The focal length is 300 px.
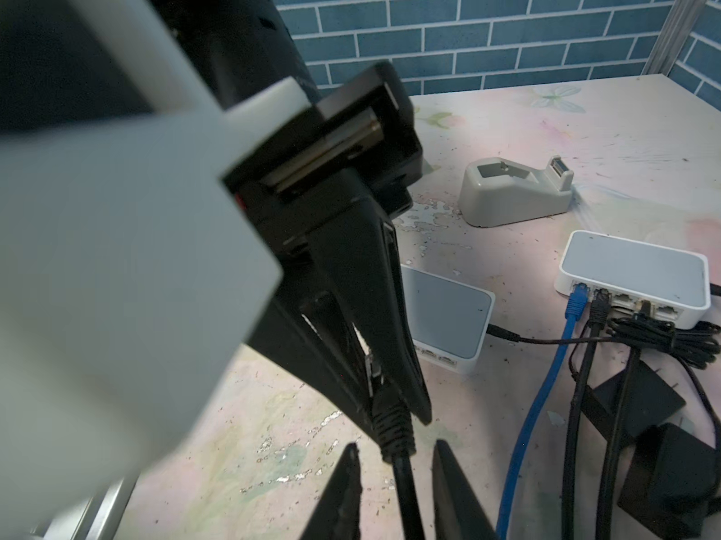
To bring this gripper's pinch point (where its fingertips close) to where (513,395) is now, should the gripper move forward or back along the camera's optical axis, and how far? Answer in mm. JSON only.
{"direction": "forward", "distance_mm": 130}

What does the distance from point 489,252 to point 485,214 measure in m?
0.042

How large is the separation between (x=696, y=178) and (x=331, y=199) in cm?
50.9

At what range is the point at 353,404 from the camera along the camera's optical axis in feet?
0.346

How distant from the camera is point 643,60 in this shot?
57.4 centimetres

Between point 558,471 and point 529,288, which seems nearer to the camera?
point 558,471

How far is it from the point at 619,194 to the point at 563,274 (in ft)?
0.610

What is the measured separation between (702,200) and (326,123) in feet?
1.554

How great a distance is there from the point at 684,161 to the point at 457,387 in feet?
1.438

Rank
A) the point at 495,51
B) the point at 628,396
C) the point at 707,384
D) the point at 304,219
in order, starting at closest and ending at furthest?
the point at 304,219 < the point at 628,396 < the point at 707,384 < the point at 495,51

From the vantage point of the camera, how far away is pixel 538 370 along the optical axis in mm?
229

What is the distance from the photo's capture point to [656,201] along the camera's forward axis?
32.9cm

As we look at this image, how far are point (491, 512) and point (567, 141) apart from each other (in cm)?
46.7

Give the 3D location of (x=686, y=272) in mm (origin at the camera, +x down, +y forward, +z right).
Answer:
(1, 225, 270)

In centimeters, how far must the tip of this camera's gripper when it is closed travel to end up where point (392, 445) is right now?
0.6

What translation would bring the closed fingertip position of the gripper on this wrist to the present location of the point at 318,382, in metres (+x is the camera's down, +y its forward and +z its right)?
(-0.019, 0.011, -0.022)

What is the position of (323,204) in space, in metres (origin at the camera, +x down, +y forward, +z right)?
(-0.016, 0.084, -0.009)

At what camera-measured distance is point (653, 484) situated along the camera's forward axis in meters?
0.148

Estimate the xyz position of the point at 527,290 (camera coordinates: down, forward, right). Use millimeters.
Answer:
(19, 278, 162)

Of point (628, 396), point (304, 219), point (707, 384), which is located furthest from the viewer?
point (707, 384)

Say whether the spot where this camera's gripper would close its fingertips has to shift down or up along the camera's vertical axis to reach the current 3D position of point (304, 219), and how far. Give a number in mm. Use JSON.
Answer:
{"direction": "up", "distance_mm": 67}

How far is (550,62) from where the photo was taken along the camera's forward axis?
0.590 m

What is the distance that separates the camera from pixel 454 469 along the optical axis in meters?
0.076

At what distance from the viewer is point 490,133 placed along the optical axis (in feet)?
1.541

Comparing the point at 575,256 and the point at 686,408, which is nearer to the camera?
the point at 686,408

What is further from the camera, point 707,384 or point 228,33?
point 707,384

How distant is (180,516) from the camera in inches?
8.31
